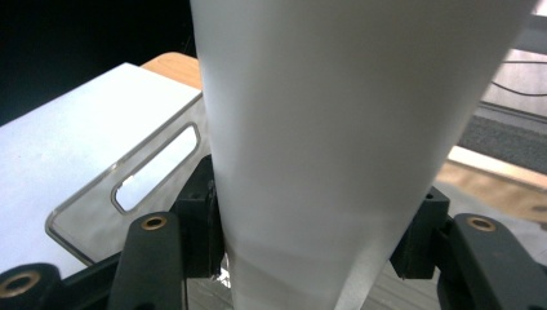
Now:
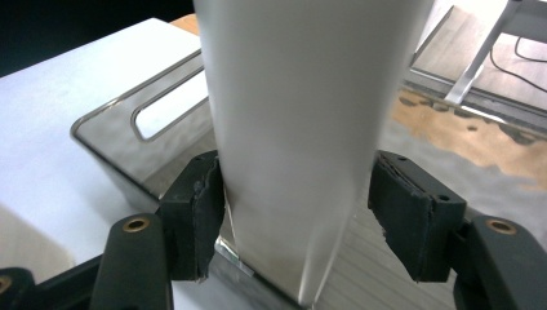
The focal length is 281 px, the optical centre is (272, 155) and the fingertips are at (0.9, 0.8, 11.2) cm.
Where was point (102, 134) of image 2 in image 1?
[80, 221]
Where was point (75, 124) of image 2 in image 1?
[49, 217]
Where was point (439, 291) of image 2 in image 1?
out of view
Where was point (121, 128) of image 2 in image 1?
[101, 207]
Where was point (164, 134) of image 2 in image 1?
[148, 201]
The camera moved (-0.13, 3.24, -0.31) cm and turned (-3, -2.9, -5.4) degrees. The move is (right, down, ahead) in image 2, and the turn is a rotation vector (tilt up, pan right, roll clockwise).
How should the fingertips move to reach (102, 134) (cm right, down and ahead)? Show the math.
Match in image 1: (80, 221)
Lens distortion: small
Without the rotation = (80, 221) rotated by (3, 2.9, 5.4) degrees = (97, 187)
Shift in y = 187 - 134 = 53 px
Pixels from centre = 187 - 155 = 32 px
Depth = (focal length * move down - pixels from centre * move ahead) / shift = (281 * 3.24 - 32 * (-0.31)) / 53 = (910.44 - (-9.92)) / 53 = 920.36 / 53 = 17.4 cm
Right of the camera = (x - centre x) * depth / focal length = (102 - 272) * 17.4 / 281 = -10.5 cm
Down from the camera = (y - centre y) * depth / focal length = (134 - 155) * 17.4 / 281 = -1.3 cm
From the fingertips = (right, down, depth) - fingertips = (-10.5, -1.3, 17.4) - (0.9, 0.8, 11.2) = (-11.4, -2.1, 6.2) cm
Between the fingers? no
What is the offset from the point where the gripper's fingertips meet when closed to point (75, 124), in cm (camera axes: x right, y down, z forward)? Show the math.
Match in image 1: (49, 217)
Lens distortion: small
Without the rotation = (49, 217) rotated by (3, 2.9, 5.4) degrees = (69, 180)
Shift in y = 180 - 124 = 56 px
Pixels from centre = 180 - 155 = 25 px
Depth = (focal length * move down - pixels from centre * move ahead) / shift = (281 * 3.24 - 25 * (-0.31)) / 56 = (910.44 - (-7.75)) / 56 = 918.19 / 56 = 16.4 cm
Right of the camera = (x - centre x) * depth / focal length = (75 - 272) * 16.4 / 281 = -11.5 cm
Down from the camera = (y - centre y) * depth / focal length = (124 - 155) * 16.4 / 281 = -1.8 cm
From the fingertips = (right, down, depth) - fingertips = (-11.5, -1.8, 16.4) - (0.9, 0.8, 11.2) = (-12.4, -2.6, 5.2) cm
Between the fingers? no
